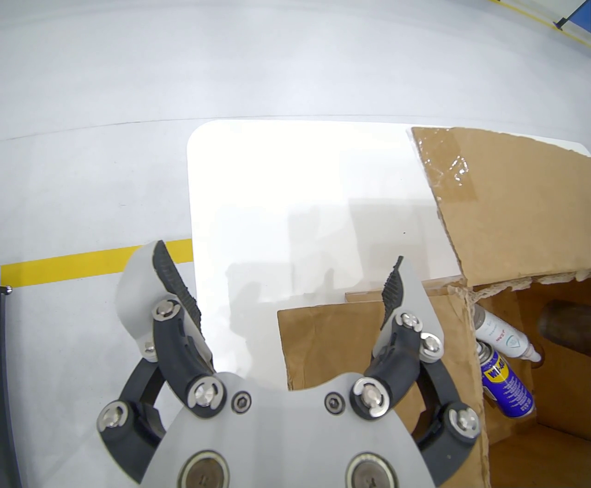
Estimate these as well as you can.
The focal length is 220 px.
> Next, the distance between the surface at <370, 186> and the surface at <180, 265>.
(A) 327.2cm (B) 160.6cm (C) 38.7cm (D) 78.8cm
D
> Hey, which is nearer the camera, the surface at <200, 301> or the surface at <58, 219>?
(A) the surface at <200, 301> (B) the surface at <58, 219>
A
> Need the farther of the surface at <370, 186> and the surface at <180, 265> from the camera.
(A) the surface at <370, 186> (B) the surface at <180, 265>
B
> distance camera the surface at <489, 181>
(A) 29.6cm (B) 14.9cm
B
> What is the depth value of the surface at <89, 407>?
(A) 70.0cm (B) 41.0cm (C) 119.6cm
A
> depth from camera for the surface at <69, 341>
(A) 25.3cm (B) 73.8cm (C) 43.2cm (D) 14.8cm
B
